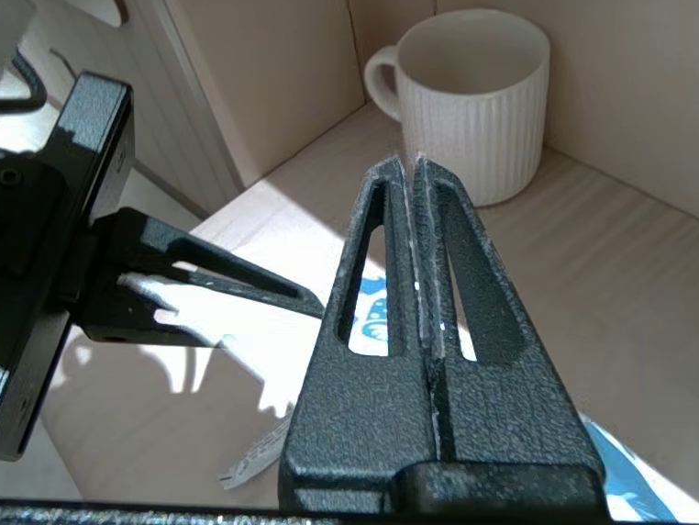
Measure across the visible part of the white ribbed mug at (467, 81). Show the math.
Actual size ≈ 12.5 cm
Edge pixels: (429, 18), (529, 182)
Apparent size = √((529 - 429)² + (182 - 18)²) = 192 px
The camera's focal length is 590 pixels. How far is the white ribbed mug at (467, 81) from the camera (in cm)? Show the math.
Distance from the camera = focal length · actual size / apparent size = 590 · 12.5 / 192 = 38.4 cm
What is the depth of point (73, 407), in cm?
34.2
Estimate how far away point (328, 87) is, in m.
0.452
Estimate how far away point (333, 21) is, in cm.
42.2
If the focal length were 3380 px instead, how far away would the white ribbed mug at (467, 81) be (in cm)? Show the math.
Distance from the camera = focal length · actual size / apparent size = 3380 · 12.5 / 192 = 220.1 cm
